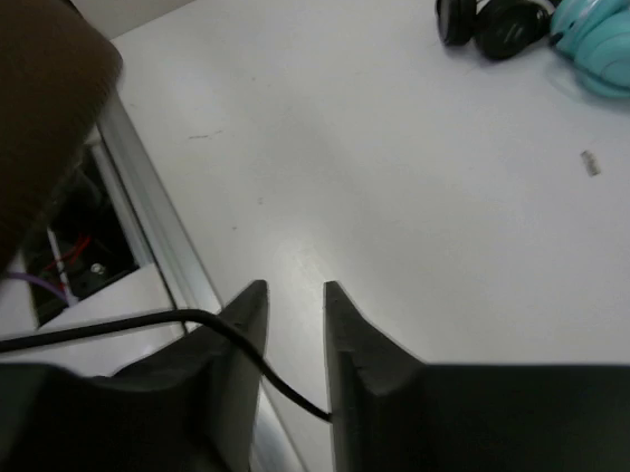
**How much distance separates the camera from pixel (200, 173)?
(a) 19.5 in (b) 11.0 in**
a

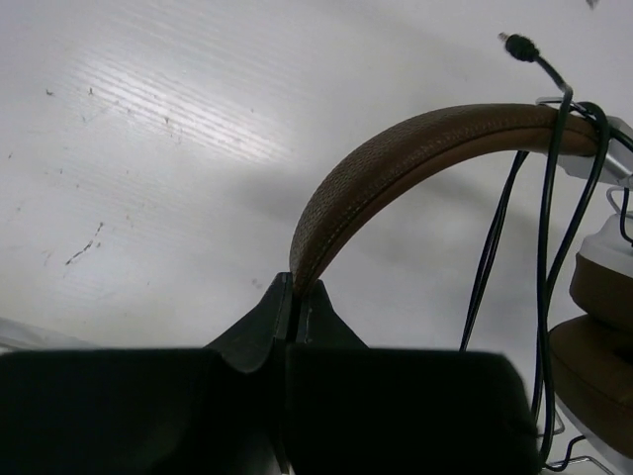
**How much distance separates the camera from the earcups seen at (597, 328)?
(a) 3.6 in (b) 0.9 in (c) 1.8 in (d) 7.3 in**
d

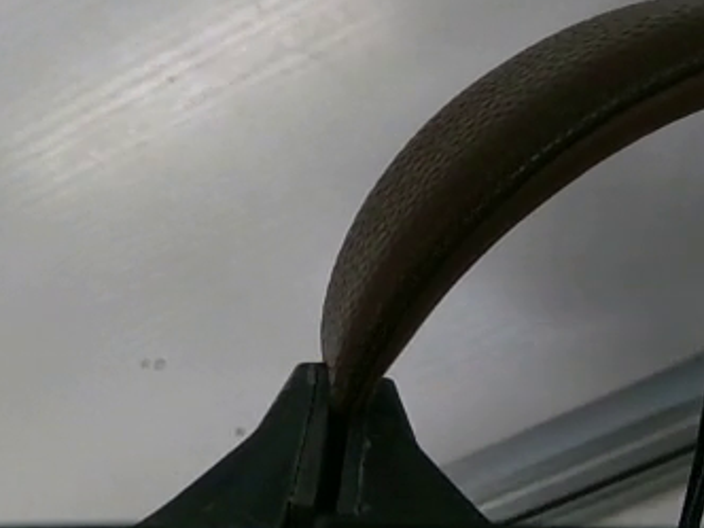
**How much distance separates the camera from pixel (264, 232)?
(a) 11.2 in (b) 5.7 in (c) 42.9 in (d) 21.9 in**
a

